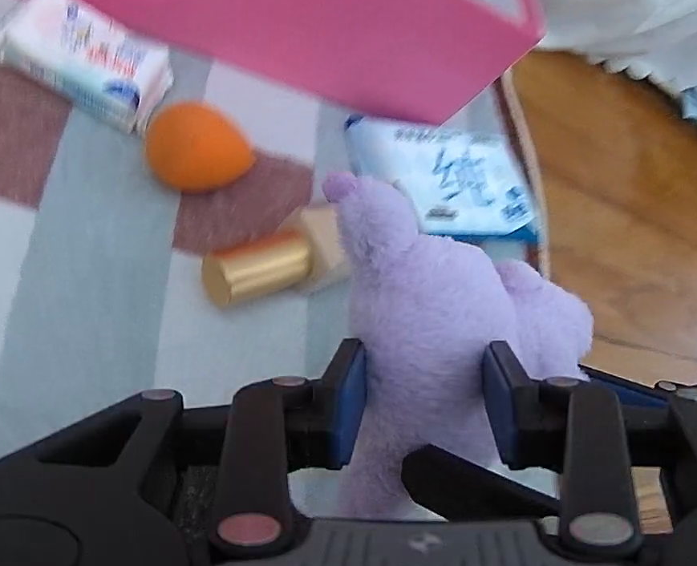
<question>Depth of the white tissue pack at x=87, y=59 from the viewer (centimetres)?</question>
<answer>Approximately 24.4 centimetres</answer>
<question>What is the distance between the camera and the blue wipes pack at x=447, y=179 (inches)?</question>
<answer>Approximately 13.7 inches</answer>
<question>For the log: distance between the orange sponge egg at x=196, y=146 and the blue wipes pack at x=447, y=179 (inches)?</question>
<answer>Approximately 6.2 inches</answer>
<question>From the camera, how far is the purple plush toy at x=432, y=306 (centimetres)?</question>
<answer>Approximately 14.7 centimetres</answer>
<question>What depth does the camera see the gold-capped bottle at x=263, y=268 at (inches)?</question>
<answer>Approximately 9.9 inches</answer>
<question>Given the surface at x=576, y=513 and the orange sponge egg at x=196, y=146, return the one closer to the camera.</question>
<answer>The surface at x=576, y=513</answer>
